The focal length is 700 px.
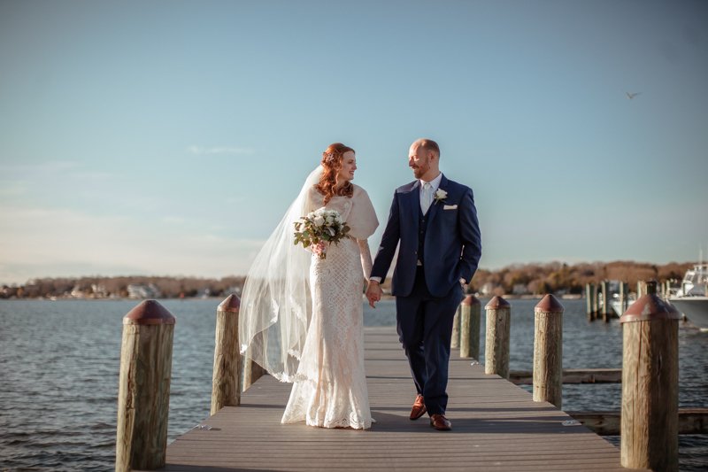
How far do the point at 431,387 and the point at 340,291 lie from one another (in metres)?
1.15

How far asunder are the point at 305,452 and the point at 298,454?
0.09 metres

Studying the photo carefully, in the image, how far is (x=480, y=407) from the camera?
283 inches

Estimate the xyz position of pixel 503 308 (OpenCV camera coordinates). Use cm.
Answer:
(207, 101, 966)

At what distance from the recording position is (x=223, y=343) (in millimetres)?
7098

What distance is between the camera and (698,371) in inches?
956

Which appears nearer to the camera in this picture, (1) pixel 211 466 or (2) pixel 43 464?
(1) pixel 211 466

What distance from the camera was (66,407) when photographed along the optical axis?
715 inches

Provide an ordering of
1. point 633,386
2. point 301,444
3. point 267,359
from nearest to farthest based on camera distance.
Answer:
point 633,386 < point 301,444 < point 267,359

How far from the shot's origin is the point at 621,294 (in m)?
53.9

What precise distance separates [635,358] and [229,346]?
13.4 ft

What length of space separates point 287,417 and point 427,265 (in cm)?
187

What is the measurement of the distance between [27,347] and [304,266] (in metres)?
38.3

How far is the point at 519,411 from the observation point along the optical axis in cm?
688

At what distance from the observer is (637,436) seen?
176 inches

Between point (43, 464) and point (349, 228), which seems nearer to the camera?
point (349, 228)

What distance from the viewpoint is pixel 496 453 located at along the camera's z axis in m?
5.14

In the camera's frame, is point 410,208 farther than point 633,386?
Yes

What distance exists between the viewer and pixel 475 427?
20.2 feet

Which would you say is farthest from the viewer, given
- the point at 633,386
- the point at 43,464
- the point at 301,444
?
the point at 43,464

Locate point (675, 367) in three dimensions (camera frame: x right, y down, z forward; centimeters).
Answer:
(203, 83, 439)

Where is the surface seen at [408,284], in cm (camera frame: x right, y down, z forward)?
(48, 43, 614)

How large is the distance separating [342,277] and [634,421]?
2.72m
